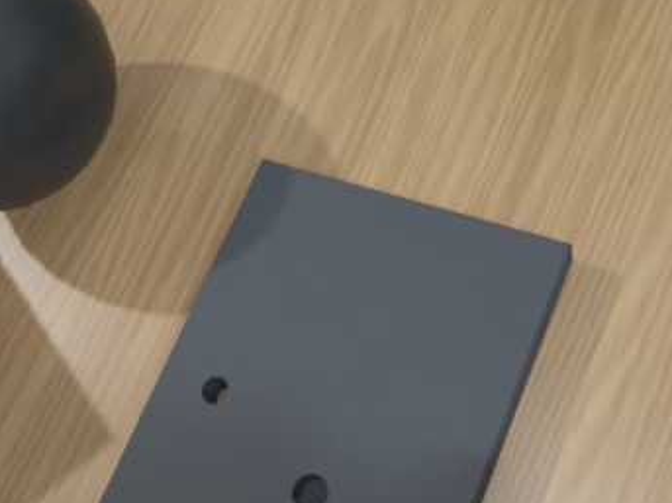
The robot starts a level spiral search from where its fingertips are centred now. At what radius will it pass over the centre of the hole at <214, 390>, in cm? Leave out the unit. 5.0
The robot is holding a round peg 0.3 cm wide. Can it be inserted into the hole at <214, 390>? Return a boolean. True
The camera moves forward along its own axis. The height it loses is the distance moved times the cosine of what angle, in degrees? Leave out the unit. 28
